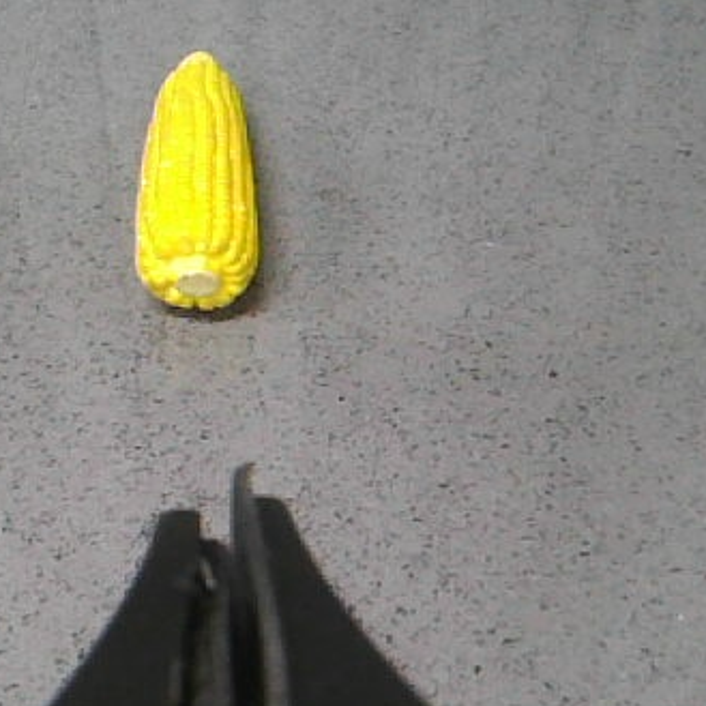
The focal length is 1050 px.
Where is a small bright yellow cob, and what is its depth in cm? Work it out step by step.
Pixel: (196, 202)
Opposite edges: (140, 181), (254, 181)
Size in the image = 254 − 140 = 114 px
Actual size ≈ 4.9 cm
Distance = focal length × actual size / size in the image = 1050 × 4.9 / 114 = 45.1 cm
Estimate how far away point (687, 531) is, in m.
0.357
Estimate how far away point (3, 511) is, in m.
0.371
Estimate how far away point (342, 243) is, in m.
0.476
